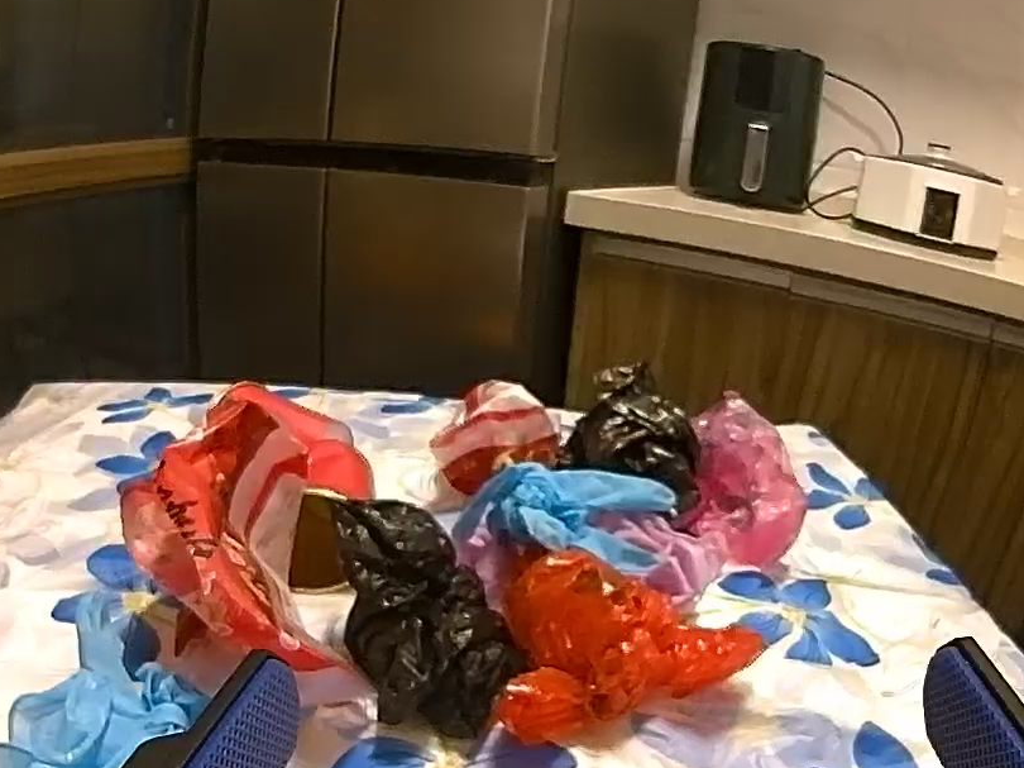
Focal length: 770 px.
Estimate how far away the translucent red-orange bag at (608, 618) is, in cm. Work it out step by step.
Actual size ~ 7.0 cm
Edge pixels: (583, 551), (639, 702)
Size in pixels = sqrt((639 - 583)**2 + (702 - 551)**2) = 161 px
Depth = focal length * actual size / size in pixels = 770 * 7.0 / 161 = 33.5 cm
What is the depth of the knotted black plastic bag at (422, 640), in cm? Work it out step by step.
Actual size ~ 11.6 cm
Edge pixels: (338, 500), (479, 733)
Size in pixels = sqrt((479 - 338)**2 + (733 - 500)**2) = 272 px
Depth = focal length * actual size / size in pixels = 770 * 11.6 / 272 = 32.8 cm
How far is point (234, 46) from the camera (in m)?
1.09
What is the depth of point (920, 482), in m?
1.07
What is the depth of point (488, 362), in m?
1.12
